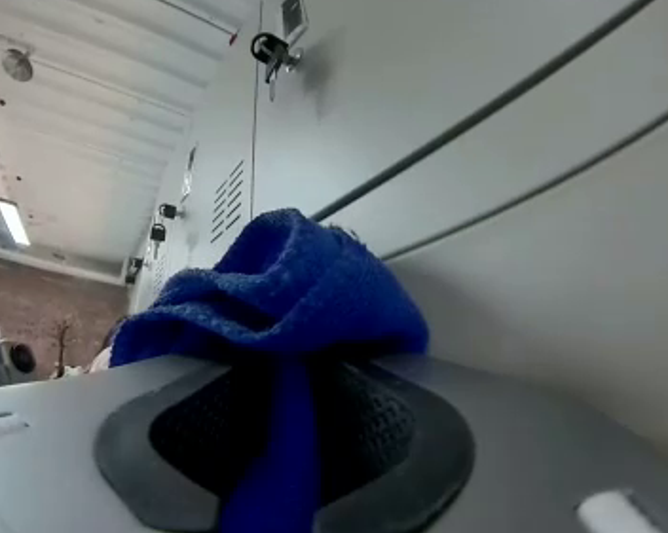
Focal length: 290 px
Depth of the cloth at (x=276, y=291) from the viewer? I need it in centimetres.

7.9cm

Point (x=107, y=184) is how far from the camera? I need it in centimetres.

215.2cm

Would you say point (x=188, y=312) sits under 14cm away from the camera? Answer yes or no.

yes

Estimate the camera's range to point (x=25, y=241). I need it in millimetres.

2633mm

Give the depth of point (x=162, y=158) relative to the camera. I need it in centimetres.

198.1cm

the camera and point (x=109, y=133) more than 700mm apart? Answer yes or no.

yes

